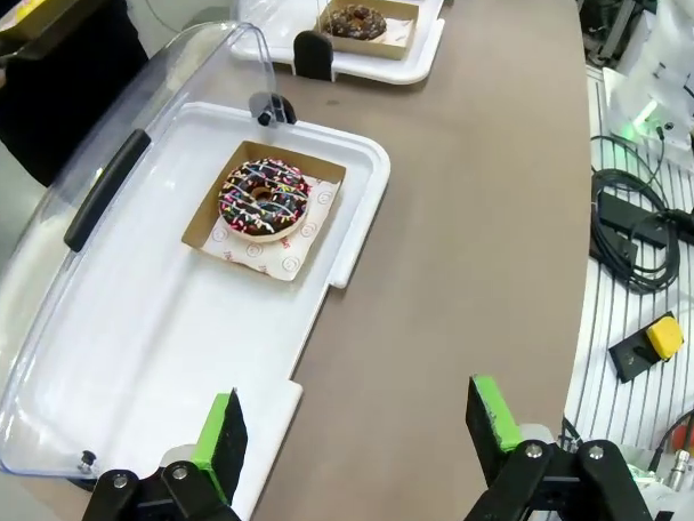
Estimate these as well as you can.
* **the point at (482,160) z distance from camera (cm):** 47.8
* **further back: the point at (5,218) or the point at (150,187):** point at (5,218)
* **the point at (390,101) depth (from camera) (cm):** 52.0
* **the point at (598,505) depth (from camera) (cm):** 7.0
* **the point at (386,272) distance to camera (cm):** 41.7
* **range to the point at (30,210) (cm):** 161.5
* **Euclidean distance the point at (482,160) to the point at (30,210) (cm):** 208.2
